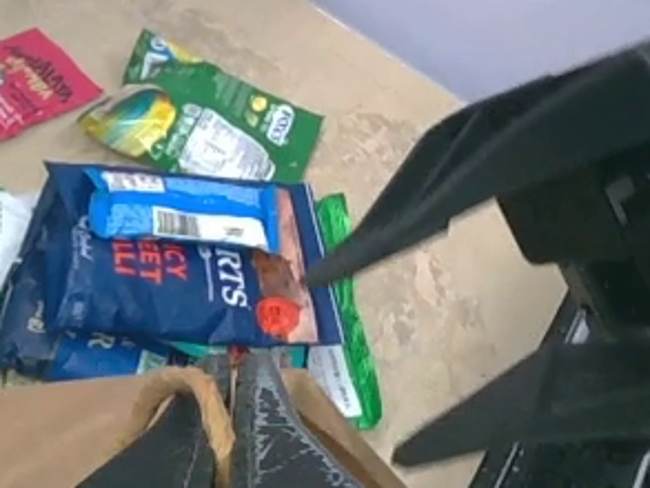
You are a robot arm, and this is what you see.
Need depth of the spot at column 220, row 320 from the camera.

The depth is 21.1 in.

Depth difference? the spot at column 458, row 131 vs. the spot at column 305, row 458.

Close to 7.3 in.

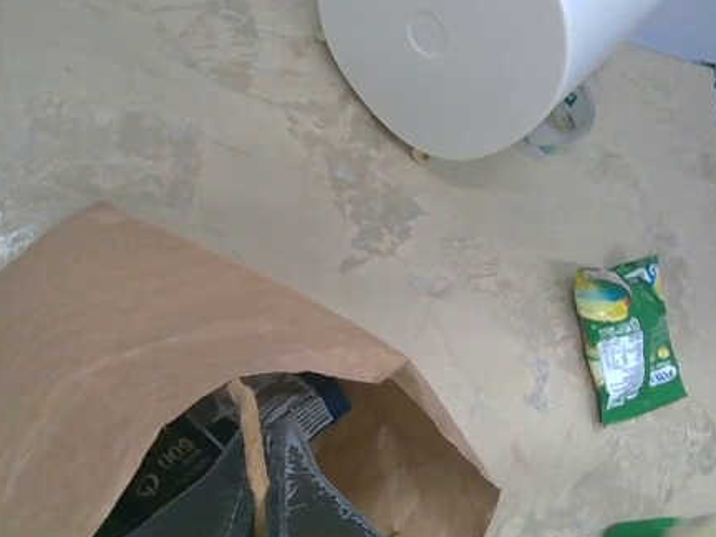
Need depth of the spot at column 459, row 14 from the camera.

The depth is 19.9 in.

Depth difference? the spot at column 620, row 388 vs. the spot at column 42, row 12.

Close to 6.4 in.

